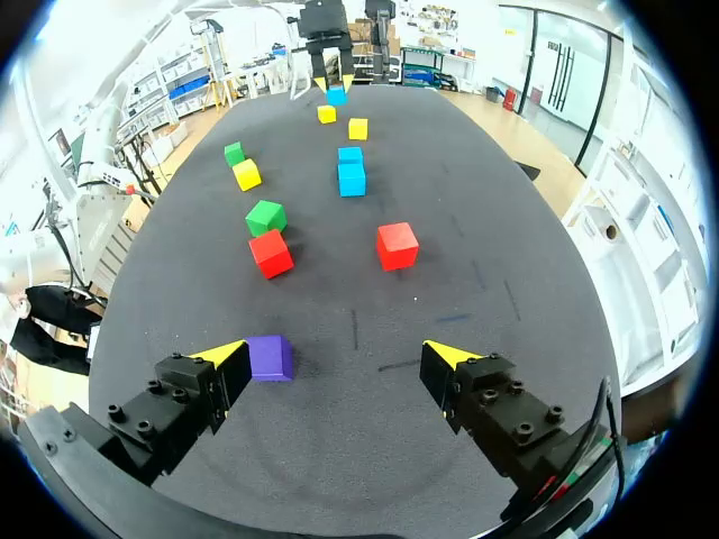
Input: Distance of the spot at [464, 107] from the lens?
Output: ~253.0 cm
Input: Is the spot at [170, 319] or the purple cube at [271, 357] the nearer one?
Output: the purple cube at [271, 357]
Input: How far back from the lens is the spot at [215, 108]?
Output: ~311.7 cm
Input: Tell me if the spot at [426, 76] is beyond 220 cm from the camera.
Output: yes
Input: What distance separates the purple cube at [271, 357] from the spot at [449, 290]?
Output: ~16.5 cm
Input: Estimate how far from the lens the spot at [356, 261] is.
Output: ~23.0 cm
